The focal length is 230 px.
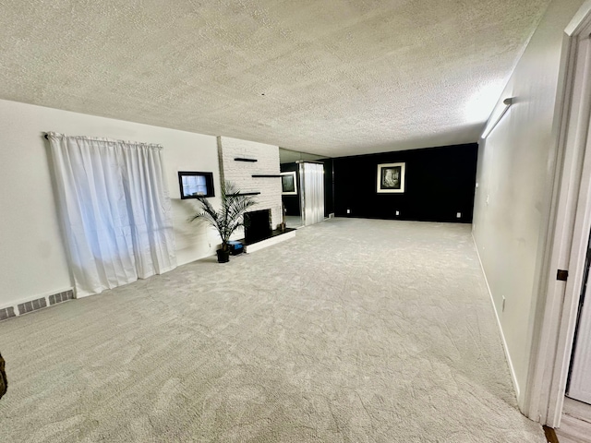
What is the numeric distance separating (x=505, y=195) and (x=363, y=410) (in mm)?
2188

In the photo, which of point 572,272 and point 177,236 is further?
point 177,236

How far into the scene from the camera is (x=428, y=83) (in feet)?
7.52

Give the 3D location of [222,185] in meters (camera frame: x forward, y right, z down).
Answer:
(4.64, -1.47, -0.73)

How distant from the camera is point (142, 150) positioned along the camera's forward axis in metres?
3.42

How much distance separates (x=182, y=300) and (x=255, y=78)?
8.32ft

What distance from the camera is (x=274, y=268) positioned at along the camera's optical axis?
374cm

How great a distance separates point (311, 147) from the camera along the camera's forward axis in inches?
238

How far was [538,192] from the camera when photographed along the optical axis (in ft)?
4.20

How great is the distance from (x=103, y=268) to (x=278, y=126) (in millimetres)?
3247

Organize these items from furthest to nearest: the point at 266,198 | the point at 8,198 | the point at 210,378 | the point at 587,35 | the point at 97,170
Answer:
the point at 266,198 → the point at 97,170 → the point at 8,198 → the point at 210,378 → the point at 587,35

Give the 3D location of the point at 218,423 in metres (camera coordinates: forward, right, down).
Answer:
(1.31, -0.43, 1.14)

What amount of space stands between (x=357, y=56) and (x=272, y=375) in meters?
2.42

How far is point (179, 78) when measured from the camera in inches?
80.0

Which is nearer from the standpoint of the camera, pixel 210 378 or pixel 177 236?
pixel 210 378

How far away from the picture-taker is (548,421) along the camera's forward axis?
4.06ft

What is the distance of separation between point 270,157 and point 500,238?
471 cm

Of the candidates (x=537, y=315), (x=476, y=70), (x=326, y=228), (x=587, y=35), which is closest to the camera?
(x=587, y=35)

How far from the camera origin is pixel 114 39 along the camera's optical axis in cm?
145

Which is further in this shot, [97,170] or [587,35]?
[97,170]

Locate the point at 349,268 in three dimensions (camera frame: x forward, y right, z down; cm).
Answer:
(361, 84, 73)

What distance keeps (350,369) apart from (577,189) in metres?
1.62

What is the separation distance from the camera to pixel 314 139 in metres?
5.00
